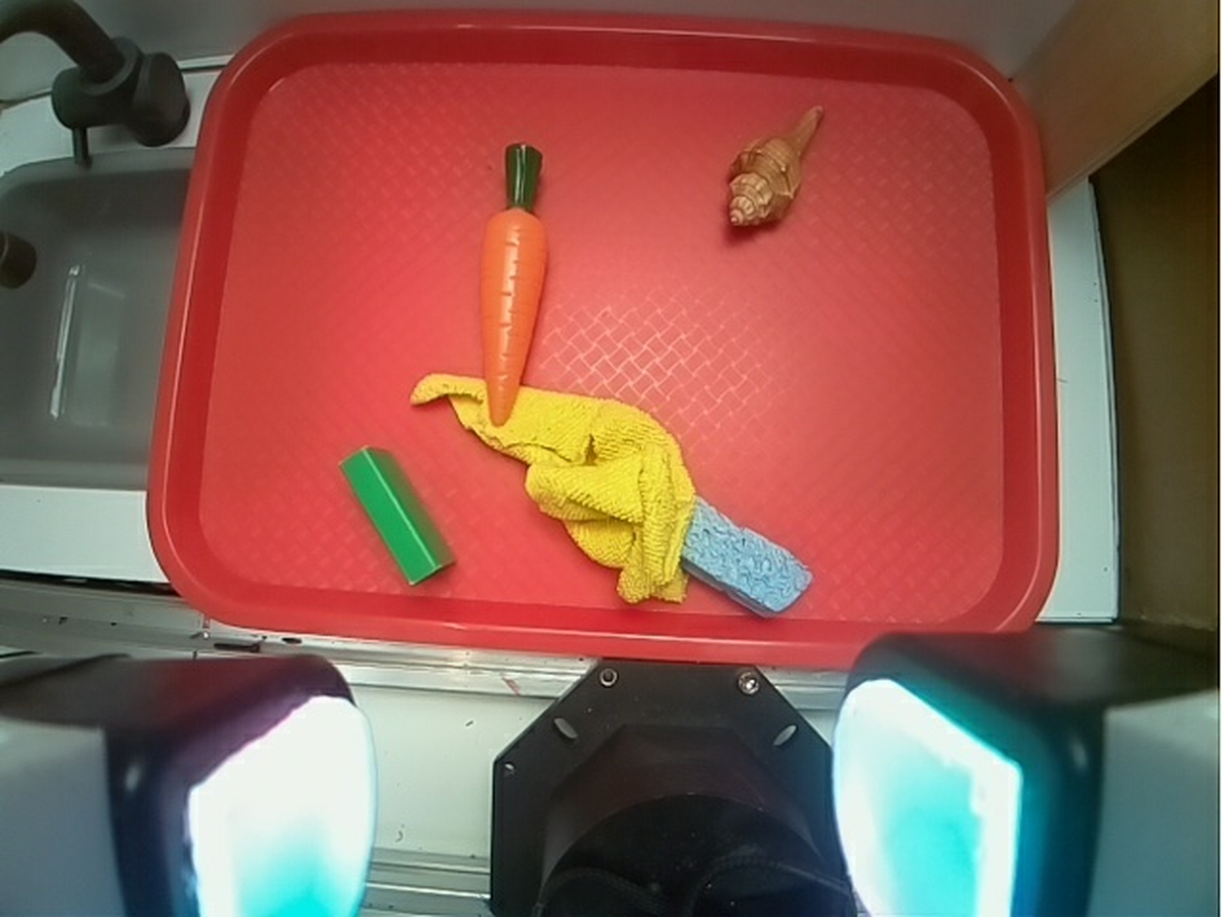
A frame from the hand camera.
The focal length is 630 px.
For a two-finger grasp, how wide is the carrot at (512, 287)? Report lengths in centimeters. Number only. 2.7
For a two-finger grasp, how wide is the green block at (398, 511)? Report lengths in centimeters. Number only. 2.2
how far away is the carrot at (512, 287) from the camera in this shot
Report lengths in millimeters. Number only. 272
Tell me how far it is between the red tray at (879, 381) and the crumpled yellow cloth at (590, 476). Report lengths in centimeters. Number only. 14.6
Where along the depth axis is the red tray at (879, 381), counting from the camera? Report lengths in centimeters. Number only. 28.7
